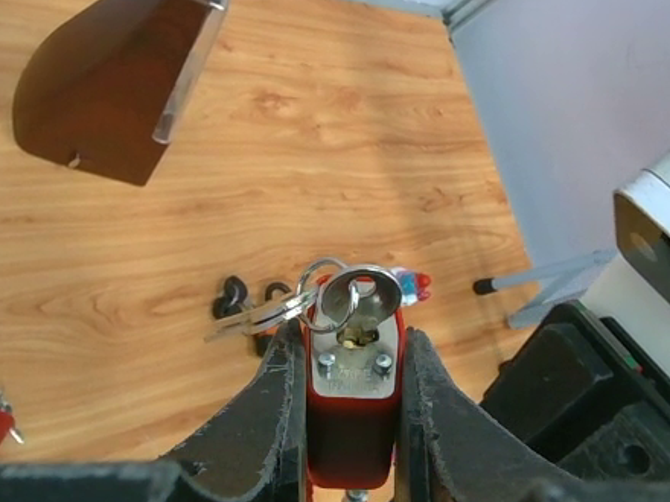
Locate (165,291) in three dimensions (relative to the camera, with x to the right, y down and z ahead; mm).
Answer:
(-139, 33, 549)

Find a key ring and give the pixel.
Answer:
[354, 300]

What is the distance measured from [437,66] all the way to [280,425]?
88.7cm

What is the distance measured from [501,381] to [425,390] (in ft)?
0.33

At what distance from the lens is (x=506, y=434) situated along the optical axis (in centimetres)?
8.8

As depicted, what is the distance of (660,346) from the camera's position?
0.19 metres

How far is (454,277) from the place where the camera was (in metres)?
0.78

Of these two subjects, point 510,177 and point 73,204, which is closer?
point 73,204

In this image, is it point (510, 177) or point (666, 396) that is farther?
point (510, 177)

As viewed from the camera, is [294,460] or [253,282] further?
[253,282]

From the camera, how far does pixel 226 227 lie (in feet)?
2.00

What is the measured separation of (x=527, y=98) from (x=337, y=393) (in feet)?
2.96

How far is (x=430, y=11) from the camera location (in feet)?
3.17

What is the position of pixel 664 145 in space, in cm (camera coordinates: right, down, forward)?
(41.5, -13.3, 80.8)

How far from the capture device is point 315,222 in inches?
26.65

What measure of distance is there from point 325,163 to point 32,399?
37.8 cm

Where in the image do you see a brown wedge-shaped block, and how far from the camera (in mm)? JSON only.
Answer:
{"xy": [116, 69], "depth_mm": 445}

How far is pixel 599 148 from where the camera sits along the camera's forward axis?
87.1 cm

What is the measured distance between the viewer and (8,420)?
0.43 m
